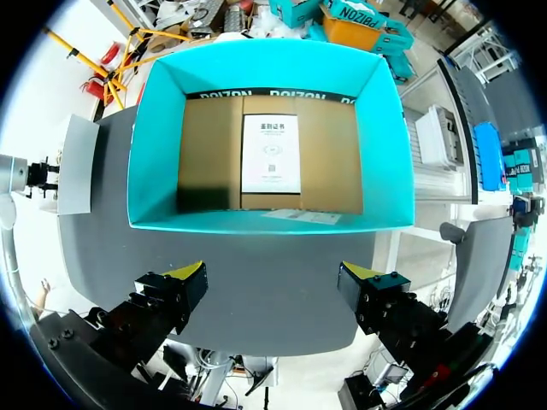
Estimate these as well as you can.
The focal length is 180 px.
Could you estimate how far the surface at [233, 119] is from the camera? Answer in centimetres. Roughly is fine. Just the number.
34
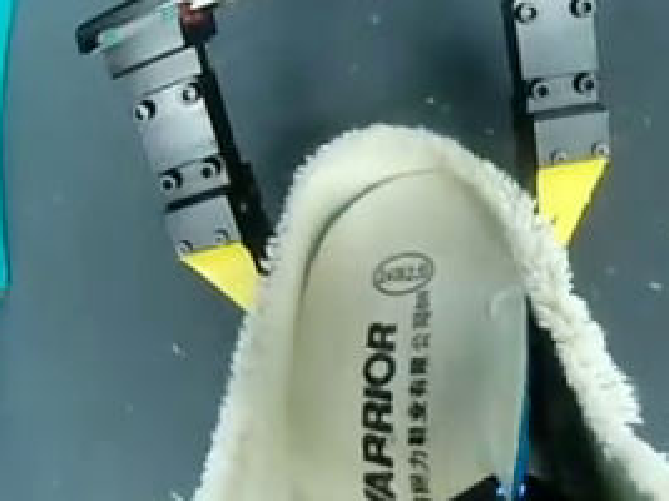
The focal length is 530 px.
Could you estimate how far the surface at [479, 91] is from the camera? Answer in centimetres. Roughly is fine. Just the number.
18
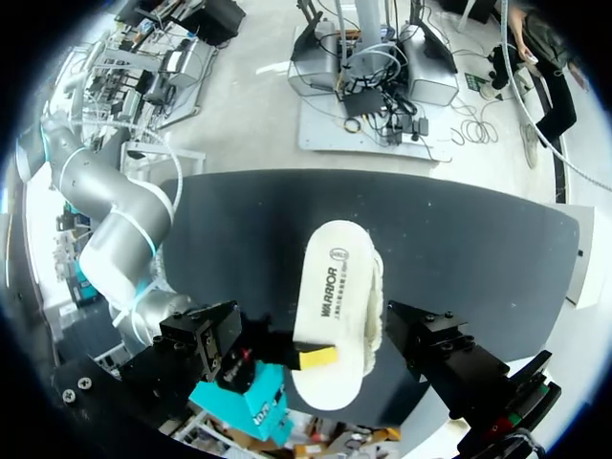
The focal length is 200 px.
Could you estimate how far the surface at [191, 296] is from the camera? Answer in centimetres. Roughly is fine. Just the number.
49
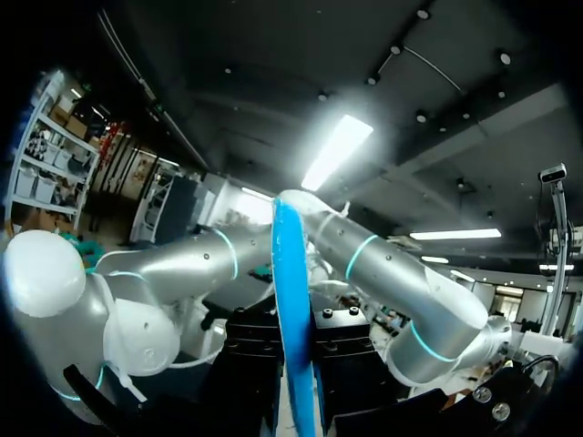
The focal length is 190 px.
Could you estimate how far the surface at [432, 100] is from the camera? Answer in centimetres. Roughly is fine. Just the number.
126
